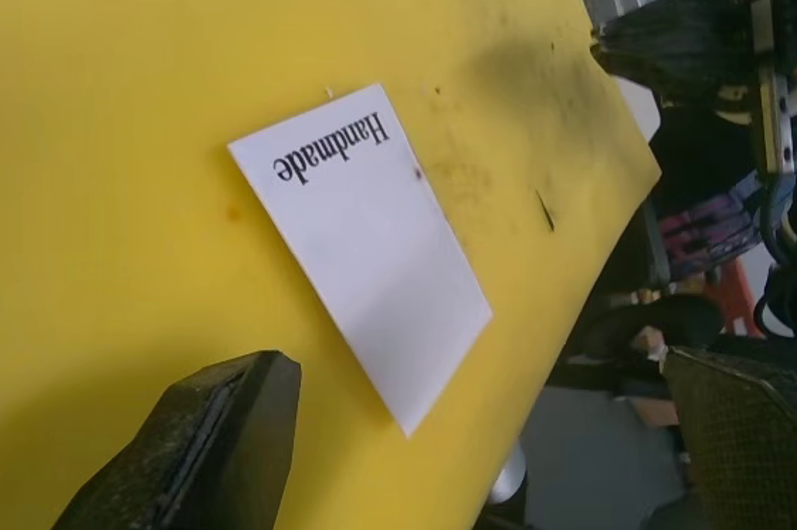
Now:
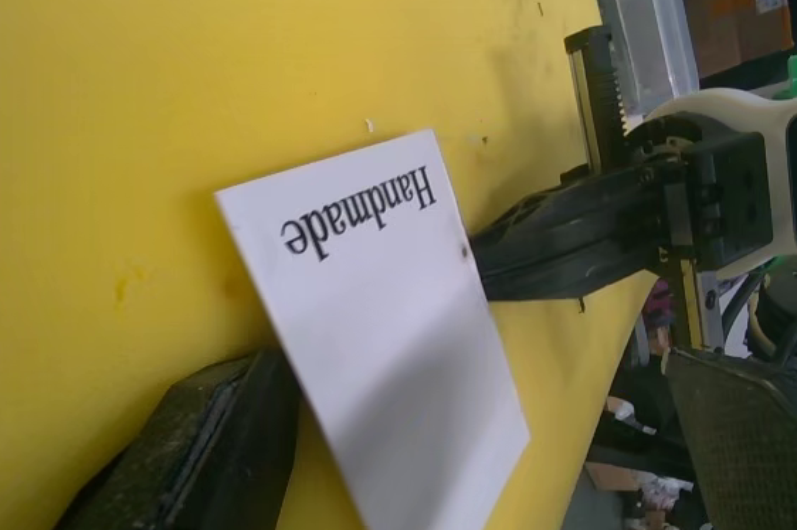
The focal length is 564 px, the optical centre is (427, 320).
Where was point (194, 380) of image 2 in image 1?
on the gripper
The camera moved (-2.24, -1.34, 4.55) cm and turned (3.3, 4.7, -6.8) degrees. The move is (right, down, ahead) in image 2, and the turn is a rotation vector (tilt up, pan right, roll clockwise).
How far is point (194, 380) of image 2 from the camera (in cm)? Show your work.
Match in image 1: it moves with the camera, so can't triangulate
Depth ≈ 7.8 cm
